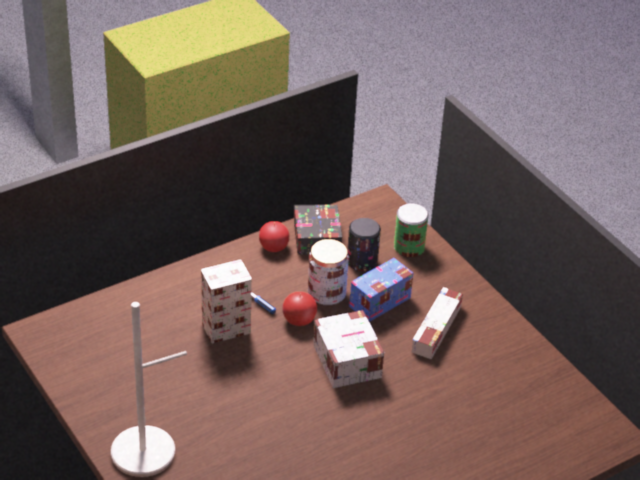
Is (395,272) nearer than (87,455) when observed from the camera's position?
No

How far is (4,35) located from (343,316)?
3021 millimetres

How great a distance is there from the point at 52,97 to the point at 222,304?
2.047 meters

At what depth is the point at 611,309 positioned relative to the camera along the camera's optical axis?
3.483m

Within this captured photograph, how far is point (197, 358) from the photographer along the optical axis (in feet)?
11.020

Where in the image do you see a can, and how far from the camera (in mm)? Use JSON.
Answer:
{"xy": [363, 244], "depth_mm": 3535}

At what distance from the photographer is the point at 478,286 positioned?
11.721 ft

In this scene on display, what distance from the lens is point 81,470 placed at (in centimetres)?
412.7

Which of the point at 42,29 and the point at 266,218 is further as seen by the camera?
the point at 42,29

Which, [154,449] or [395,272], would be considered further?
[395,272]

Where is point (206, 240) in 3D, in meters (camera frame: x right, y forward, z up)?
(-0.286, 3.866, -0.001)

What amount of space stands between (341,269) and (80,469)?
1117 mm

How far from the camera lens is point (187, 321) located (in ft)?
11.304

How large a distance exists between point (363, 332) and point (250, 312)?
0.256 metres

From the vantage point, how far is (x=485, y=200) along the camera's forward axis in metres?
3.792

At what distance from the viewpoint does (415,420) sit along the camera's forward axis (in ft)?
10.650

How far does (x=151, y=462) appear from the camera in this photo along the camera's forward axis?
3111mm

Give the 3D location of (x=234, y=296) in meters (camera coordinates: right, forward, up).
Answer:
(-0.186, 3.329, -0.123)
